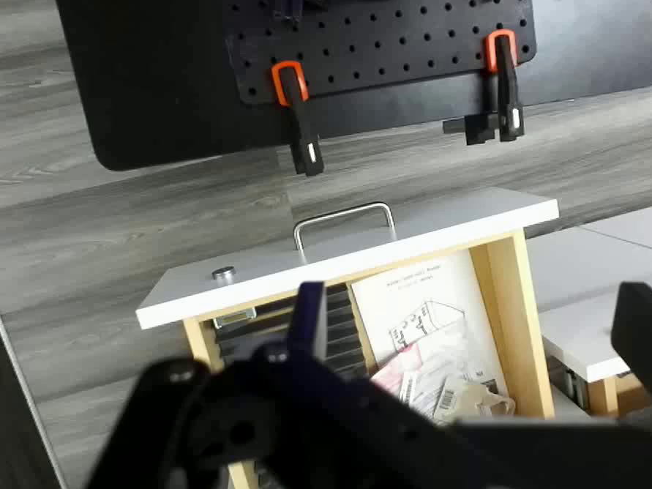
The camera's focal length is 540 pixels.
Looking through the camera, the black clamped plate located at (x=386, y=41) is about 534mm away.
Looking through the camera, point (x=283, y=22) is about 522mm away.
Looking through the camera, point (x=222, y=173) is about 1319mm away.
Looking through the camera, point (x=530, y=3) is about 547mm away.
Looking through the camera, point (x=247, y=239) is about 1355mm away.
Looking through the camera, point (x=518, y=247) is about 586mm away.
